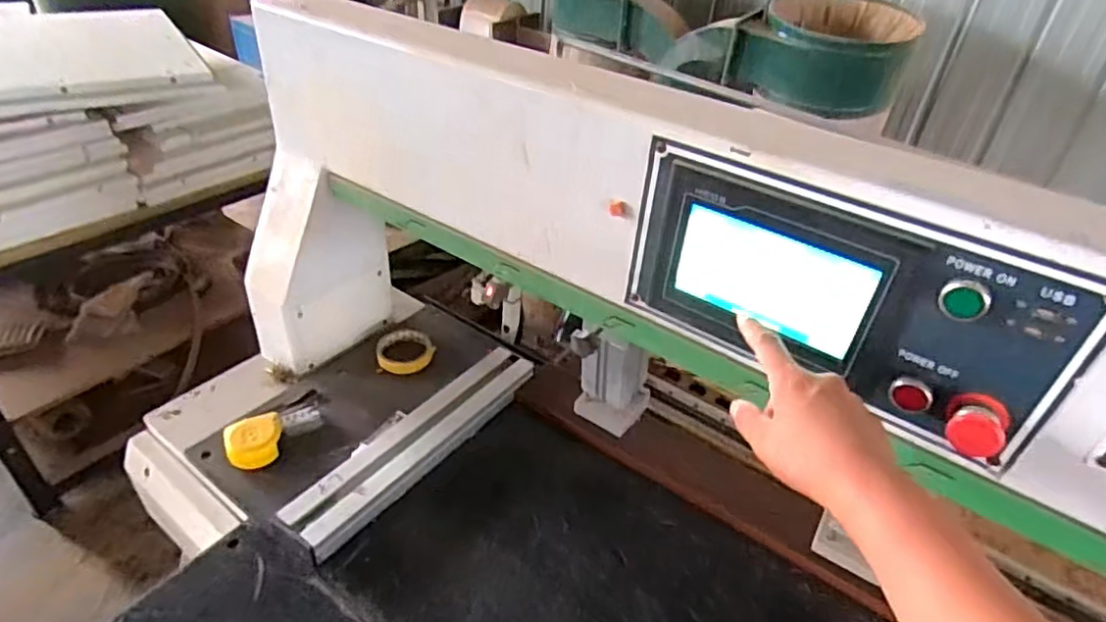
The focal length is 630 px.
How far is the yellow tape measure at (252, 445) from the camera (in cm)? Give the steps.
Edge pixels: (222, 433), (282, 433)
Actual size: about 8.0 cm
Size in the image = 282 - 222 = 60 px
Distance = focal length * actual size / size in the image = 630 * 8.0 / 60 = 84.0 cm
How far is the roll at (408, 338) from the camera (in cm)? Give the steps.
Edge pixels: (375, 350), (436, 350)
Actual size: about 10.0 cm
Size in the image = 436 - 375 = 61 px
Distance = focal length * actual size / size in the image = 630 * 10.0 / 61 = 103.3 cm
